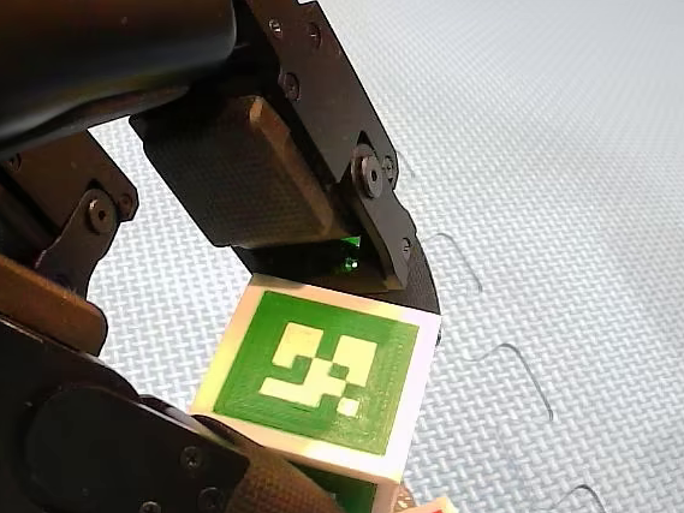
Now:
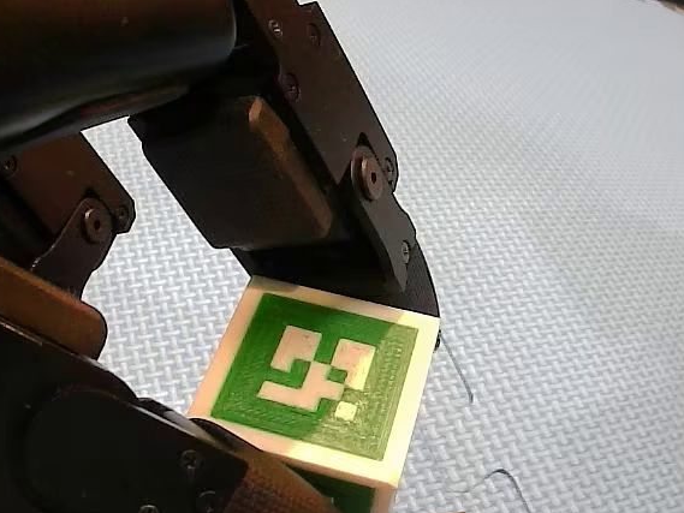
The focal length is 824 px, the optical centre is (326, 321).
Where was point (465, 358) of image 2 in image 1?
[544, 375]
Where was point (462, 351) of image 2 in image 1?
[540, 368]
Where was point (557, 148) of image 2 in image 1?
[613, 155]
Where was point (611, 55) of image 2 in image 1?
[655, 56]
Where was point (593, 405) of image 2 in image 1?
[665, 417]
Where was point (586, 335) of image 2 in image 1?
[655, 346]
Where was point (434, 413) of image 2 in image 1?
[517, 432]
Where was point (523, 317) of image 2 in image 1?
[595, 331]
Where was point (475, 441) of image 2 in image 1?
[557, 458]
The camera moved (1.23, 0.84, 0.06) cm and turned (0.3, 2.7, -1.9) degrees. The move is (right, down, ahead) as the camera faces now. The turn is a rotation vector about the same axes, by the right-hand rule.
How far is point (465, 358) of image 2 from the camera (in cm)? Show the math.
In image 1: (544, 375)
Lens distortion: too large to triangulate
Estimated depth ≈ 24.6 cm
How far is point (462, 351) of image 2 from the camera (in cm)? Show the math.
In image 1: (540, 368)
Lens distortion: too large to triangulate
Estimated depth ≈ 24.8 cm
